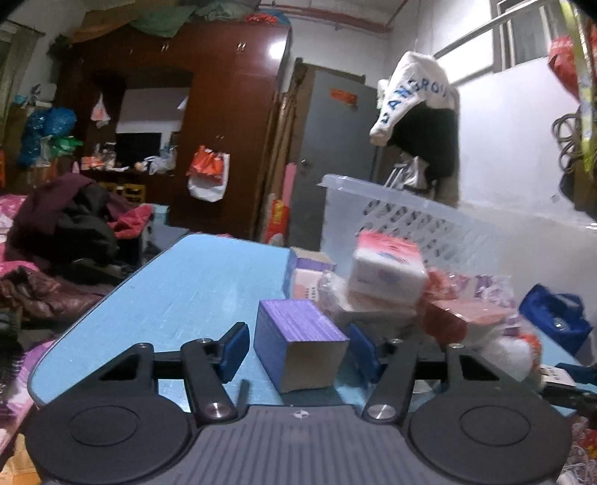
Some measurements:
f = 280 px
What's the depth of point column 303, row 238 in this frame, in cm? 279.8 cm.
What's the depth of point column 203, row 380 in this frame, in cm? 7.4 cm.
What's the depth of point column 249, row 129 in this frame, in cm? 217.2 cm.
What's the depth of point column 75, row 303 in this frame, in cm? 54.3 cm.
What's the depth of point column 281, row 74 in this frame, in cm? 221.7 cm.
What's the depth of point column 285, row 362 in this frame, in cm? 13.6 cm.
